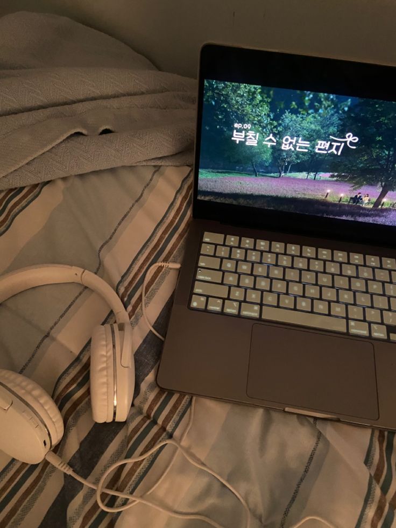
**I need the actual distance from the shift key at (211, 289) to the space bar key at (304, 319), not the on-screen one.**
About 10.4 centimeters.

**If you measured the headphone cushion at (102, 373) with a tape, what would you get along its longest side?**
About 9.0 centimeters, I think.

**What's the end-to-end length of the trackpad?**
13.0 centimeters or so.

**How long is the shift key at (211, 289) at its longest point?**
Somewhere around 3.7 centimeters.

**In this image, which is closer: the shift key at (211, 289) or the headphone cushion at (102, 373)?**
The headphone cushion is nearer the lens.

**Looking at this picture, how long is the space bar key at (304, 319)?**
Around 8.8 centimeters long.

